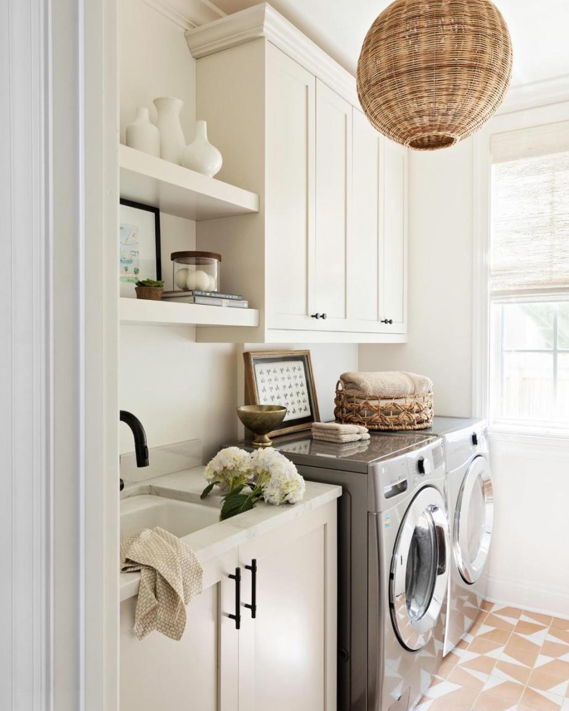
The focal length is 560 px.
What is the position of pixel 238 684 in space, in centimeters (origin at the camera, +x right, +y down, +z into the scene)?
(-12, 83, 141)

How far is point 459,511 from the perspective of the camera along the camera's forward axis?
2.43 meters

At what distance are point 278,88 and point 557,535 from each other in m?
2.46

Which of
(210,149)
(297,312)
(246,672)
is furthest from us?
(297,312)

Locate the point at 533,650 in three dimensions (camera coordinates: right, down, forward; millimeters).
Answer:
(1107, 1308, 2477)

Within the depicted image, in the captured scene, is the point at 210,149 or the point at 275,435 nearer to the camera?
the point at 210,149

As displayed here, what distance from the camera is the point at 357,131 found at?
258cm

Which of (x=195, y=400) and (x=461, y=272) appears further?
(x=461, y=272)

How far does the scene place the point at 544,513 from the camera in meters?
2.83

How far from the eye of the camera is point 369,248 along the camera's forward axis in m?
2.74

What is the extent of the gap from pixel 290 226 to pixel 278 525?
112 cm

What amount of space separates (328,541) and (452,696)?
0.95 meters

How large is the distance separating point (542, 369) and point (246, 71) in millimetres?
2040

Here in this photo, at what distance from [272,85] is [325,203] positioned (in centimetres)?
53

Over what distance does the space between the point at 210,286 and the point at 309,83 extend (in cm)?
100

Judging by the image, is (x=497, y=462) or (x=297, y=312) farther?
(x=497, y=462)

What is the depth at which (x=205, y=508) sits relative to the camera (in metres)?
1.73

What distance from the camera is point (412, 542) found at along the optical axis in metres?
2.07

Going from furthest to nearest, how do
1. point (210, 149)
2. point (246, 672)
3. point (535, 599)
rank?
point (535, 599), point (210, 149), point (246, 672)

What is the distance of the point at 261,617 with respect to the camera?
4.91ft

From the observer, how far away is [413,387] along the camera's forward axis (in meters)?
2.52

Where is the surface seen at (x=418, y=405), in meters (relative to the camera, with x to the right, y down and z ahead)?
(0.60, 0.22, 2.50)

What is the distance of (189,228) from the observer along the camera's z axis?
214cm
